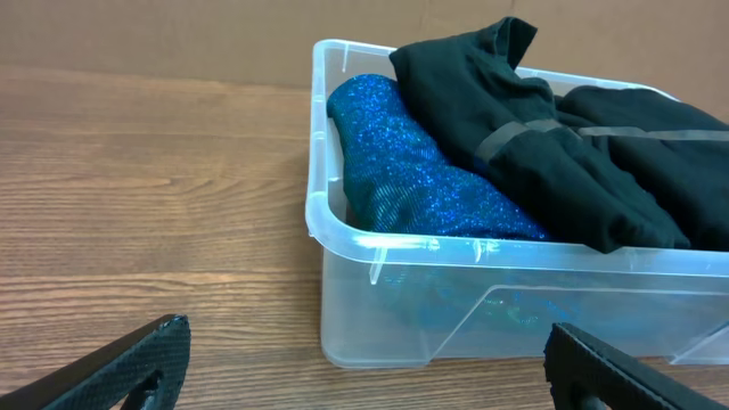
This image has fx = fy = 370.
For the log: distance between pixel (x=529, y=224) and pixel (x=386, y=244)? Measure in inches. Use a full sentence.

From pixel (x=529, y=224) to pixel (x=386, y=244) it is 3.2 in.

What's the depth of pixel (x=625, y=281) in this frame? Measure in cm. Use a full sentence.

Pixel (x=625, y=281) is at a depth of 18.9 cm.

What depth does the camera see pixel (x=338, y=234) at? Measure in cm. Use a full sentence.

From the lens, pixel (x=338, y=234) is about 15.3 cm away.

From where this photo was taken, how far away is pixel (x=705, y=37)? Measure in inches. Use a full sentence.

Along the camera's viewing axis, pixel (x=705, y=37) is 26.3 in out.

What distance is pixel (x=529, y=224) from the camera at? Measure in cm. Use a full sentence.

The distance between the lens and pixel (x=529, y=224) is 18.5 cm.

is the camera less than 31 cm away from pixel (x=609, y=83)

no

